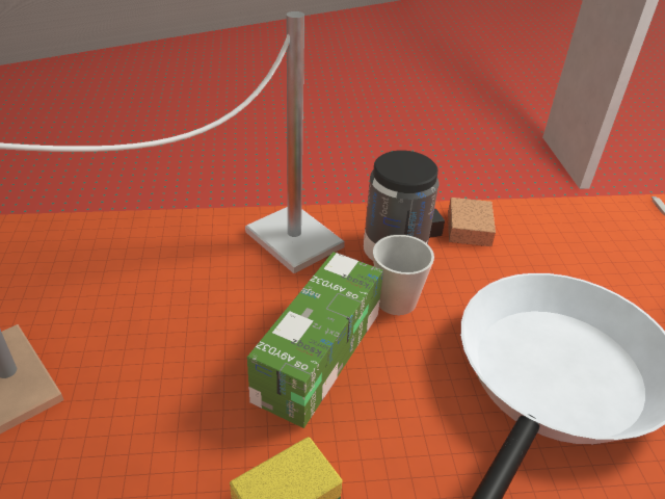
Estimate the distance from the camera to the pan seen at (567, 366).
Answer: Around 0.737 meters
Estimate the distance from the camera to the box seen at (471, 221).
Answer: Around 0.905 meters
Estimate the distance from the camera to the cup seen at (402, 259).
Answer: Around 0.805 meters
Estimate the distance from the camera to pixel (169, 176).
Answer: Around 2.217 meters
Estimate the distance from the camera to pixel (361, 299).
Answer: Around 0.702 meters
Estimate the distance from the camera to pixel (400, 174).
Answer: Around 0.786 meters
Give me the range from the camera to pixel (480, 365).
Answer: Around 0.732 meters
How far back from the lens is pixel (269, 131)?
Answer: Around 2.487 meters
